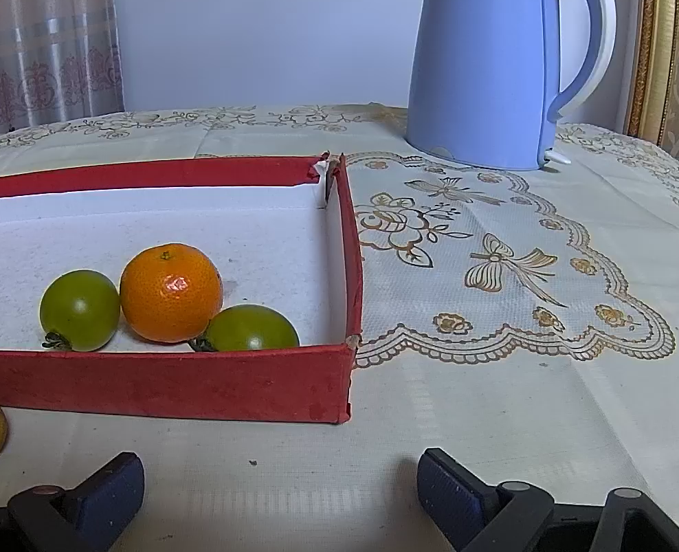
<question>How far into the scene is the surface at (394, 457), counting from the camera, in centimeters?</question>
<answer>Looks like 16.3 cm.</answer>
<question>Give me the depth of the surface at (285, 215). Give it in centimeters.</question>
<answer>Depth: 31.4 cm.</answer>
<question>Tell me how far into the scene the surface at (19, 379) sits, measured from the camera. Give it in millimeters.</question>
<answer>It's about 153 mm away.</answer>
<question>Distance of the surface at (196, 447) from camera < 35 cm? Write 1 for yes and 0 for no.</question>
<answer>1</answer>
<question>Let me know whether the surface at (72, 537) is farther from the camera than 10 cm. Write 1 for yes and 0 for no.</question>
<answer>0</answer>
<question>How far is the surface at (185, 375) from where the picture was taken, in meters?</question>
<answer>Around 0.156 m.</answer>
